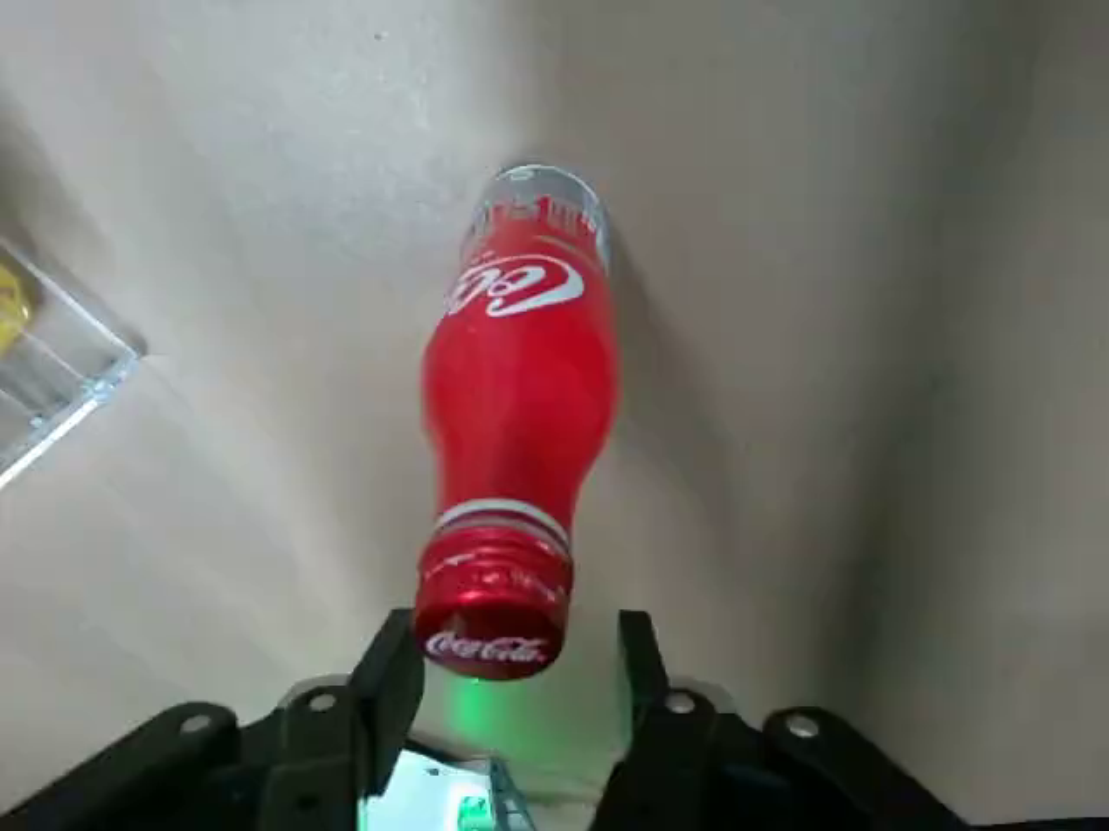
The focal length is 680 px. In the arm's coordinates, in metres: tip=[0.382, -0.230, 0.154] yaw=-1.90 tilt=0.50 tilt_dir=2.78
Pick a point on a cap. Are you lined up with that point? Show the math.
Cap: at (494, 624)
Spot straight below the gripper: (548, 323)
Offset right in the image ≈ 0.000 m
Offset up in the image ≈ 0.041 m (measured in the arm's xy plane; from this camera angle, the point appears below the landing spot)
Image right, in the arm's axes = (cos(yaw), sin(yaw)) = (cos(-1.90), sin(-1.90)) = (-0.323, -0.946)
Image up, in the arm's axes = (-sin(yaw), cos(yaw)) = (0.946, -0.323)
Move = offset right × image right + offset up × image up = 0.000 × (-0.323, -0.946) + 0.041 × (0.946, -0.323) = (0.039, -0.013) m
New position = tip + move = (0.382, -0.230) + (0.039, -0.013) = (0.421, -0.243) m
Length of the move = √(0.039² + (-0.013)²) = 0.041 m
Lined up (within 0.02 m)? 0.041 ≥ 0.02, so no
